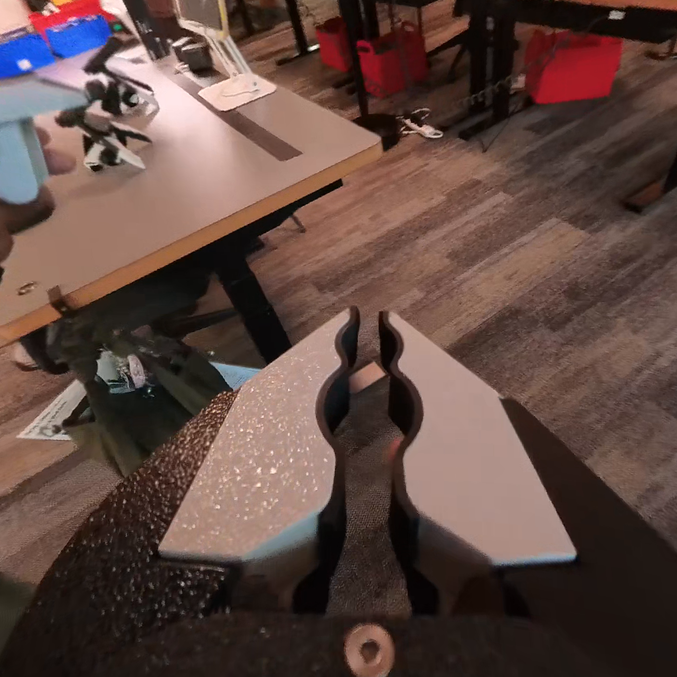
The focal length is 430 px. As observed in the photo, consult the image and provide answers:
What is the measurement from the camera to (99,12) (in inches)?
97.81

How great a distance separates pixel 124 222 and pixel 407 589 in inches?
37.51

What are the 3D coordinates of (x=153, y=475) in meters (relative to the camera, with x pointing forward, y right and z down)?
(0.078, -0.032, 0.025)

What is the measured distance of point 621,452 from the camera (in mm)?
1084

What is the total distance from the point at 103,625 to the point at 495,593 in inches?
2.06

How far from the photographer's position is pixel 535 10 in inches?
63.71

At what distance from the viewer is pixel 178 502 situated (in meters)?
0.073

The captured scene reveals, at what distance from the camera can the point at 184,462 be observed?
8.1 cm

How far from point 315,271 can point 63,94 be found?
5.413ft

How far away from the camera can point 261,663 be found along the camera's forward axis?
48 mm

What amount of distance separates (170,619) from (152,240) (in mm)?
816

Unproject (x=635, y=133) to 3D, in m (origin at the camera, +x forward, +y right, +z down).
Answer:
(2.049, 1.497, -1.022)

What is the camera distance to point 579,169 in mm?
1964

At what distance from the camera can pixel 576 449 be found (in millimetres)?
1121

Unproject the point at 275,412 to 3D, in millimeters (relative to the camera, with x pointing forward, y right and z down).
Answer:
(91, -13, 16)

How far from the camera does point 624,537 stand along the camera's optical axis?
0.202ft
